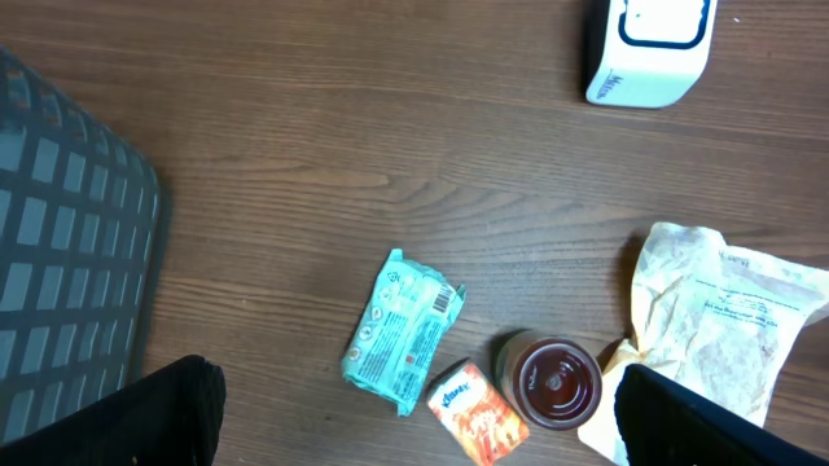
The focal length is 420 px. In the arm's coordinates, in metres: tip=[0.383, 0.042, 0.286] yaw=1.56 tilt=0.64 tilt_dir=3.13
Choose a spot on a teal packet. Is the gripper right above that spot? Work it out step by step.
Teal packet: at (402, 330)
Spot straight below the gripper: (411, 331)
Error right in the picture: about -0.008 m
Error up in the picture: about 0.000 m
Picture right, in the arm's axes = (cos(yaw), sin(yaw)) = (cos(1.56), sin(1.56)) = (0.011, 1.000)
Picture up, in the arm's axes = (-sin(yaw), cos(yaw)) = (-1.000, 0.011)
Move = error right * picture right + error up * picture up = -0.008 * (0.011, 1.000) + 0.000 * (-1.000, 0.011) = (0.000, -0.008) m
Target = tip + move = (0.383, 0.042) + (0.000, -0.008) = (0.383, 0.034) m
Distance to move = sqrt(0.000^2 + (-0.008)^2) = 0.008 m
Lined up (within 0.02 m)? 0.008 < 0.02, so yes
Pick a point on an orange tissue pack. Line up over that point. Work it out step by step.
Orange tissue pack: at (477, 412)
Spot straight below the gripper: (411, 331)
Error right in the picture: about 0.055 m
Error up in the picture: about -0.064 m
Picture right, in the arm's axes = (cos(yaw), sin(yaw)) = (cos(1.56), sin(1.56)) = (0.011, 1.000)
Picture up, in the arm's axes = (-sin(yaw), cos(yaw)) = (-1.000, 0.011)
Move = error right * picture right + error up * picture up = 0.055 * (0.011, 1.000) + (-0.064) * (-1.000, 0.011) = (0.065, 0.054) m
Target = tip + move = (0.383, 0.042) + (0.065, 0.054) = (0.448, 0.096) m
Distance to move = sqrt(0.065^2 + 0.054^2) = 0.085 m
Already lined up (within 0.02 m)? 0.085 >= 0.02, so no
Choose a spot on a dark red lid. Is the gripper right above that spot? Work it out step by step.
Dark red lid: at (555, 378)
Spot straight below the gripper: (411, 331)
Error right in the picture: about 0.101 m
Error up in the picture: about -0.029 m
Picture right, in the arm's axes = (cos(yaw), sin(yaw)) = (cos(1.56), sin(1.56)) = (0.011, 1.000)
Picture up, in the arm's axes = (-sin(yaw), cos(yaw)) = (-1.000, 0.011)
Move = error right * picture right + error up * picture up = 0.101 * (0.011, 1.000) + (-0.029) * (-1.000, 0.011) = (0.030, 0.101) m
Target = tip + move = (0.383, 0.042) + (0.030, 0.101) = (0.413, 0.143) m
Distance to move = sqrt(0.030^2 + 0.101^2) = 0.105 m
Lined up (within 0.02 m)? 0.105 >= 0.02, so no
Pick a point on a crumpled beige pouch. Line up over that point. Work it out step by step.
Crumpled beige pouch: at (726, 330)
Spot straight below the gripper: (411, 331)
Error right in the picture: about 0.248 m
Error up in the picture: about 0.004 m
Picture right, in the arm's axes = (cos(yaw), sin(yaw)) = (cos(1.56), sin(1.56)) = (0.011, 1.000)
Picture up, in the arm's axes = (-sin(yaw), cos(yaw)) = (-1.000, 0.011)
Move = error right * picture right + error up * picture up = 0.248 * (0.011, 1.000) + 0.004 * (-1.000, 0.011) = (-0.001, 0.248) m
Target = tip + move = (0.383, 0.042) + (-0.001, 0.248) = (0.382, 0.290) m
Distance to move = sqrt((-0.001)^2 + 0.248^2) = 0.248 m
Already lined up (within 0.02 m)? 0.248 >= 0.02, so no
